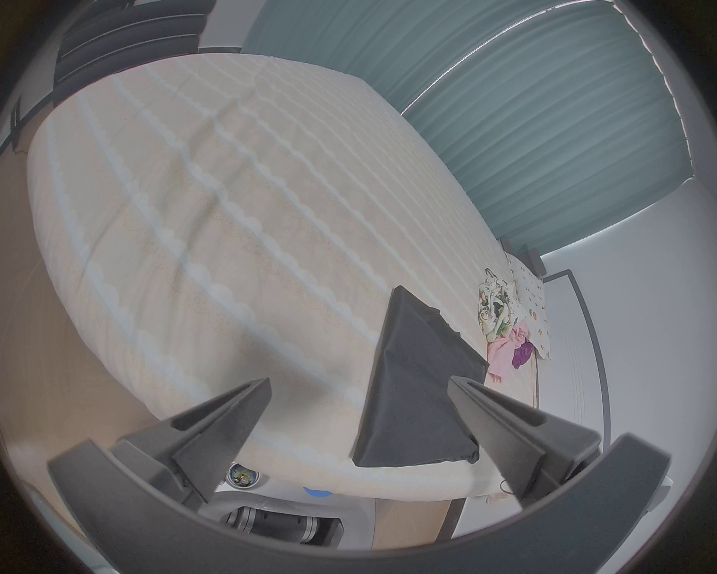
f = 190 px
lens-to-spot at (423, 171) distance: 24.9 inches
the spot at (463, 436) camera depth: 10.5 inches
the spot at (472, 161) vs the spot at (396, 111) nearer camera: The spot at (396, 111)
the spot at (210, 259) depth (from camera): 6.0 inches
